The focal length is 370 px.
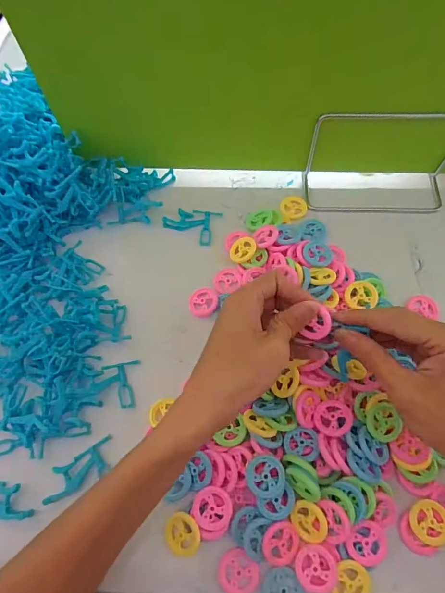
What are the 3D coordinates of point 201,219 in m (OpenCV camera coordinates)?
(-0.024, -0.085, 0.406)

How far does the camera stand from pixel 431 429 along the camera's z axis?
0.755 ft

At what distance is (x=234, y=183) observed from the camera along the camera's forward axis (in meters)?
0.430

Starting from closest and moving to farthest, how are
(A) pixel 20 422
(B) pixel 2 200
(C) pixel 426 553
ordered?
1. (C) pixel 426 553
2. (A) pixel 20 422
3. (B) pixel 2 200

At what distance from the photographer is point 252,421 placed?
0.984 feet

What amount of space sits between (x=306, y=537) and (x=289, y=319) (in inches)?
6.48

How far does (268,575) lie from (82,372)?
0.713 ft

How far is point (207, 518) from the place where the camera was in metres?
0.278

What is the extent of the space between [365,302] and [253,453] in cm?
17.1

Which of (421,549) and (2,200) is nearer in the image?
(421,549)

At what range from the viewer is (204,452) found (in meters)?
0.297

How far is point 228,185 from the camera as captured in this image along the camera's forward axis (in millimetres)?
429

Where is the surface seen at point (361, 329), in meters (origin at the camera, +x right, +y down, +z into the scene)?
(0.102, 0.025, 0.269)

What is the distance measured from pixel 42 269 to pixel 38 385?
114mm

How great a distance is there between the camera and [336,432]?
29.1 centimetres

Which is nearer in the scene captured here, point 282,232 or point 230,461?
point 230,461

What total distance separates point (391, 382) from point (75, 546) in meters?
0.224

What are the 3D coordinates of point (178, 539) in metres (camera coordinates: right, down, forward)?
(-0.034, 0.186, 0.280)

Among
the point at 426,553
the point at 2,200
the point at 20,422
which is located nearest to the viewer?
the point at 426,553

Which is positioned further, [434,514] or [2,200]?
[2,200]

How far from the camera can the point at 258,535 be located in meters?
0.275

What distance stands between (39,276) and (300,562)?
336 mm

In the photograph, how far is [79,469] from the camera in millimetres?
303
